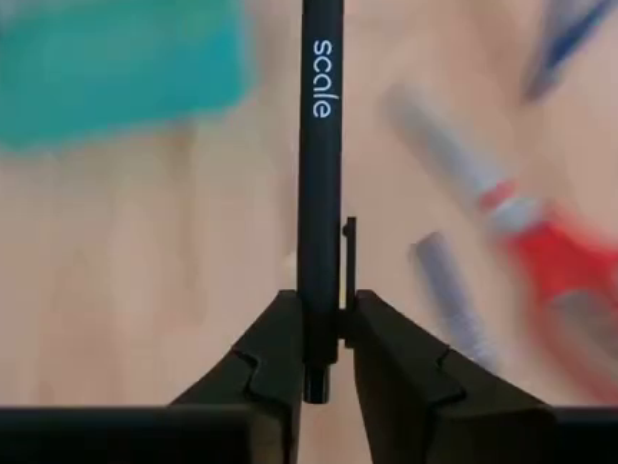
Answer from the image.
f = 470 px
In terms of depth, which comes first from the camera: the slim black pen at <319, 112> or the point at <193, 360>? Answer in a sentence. The slim black pen at <319, 112> is in front.
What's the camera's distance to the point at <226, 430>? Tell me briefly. 3.4 cm from the camera.
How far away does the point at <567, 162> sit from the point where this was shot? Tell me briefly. Maybe 23.0 cm.
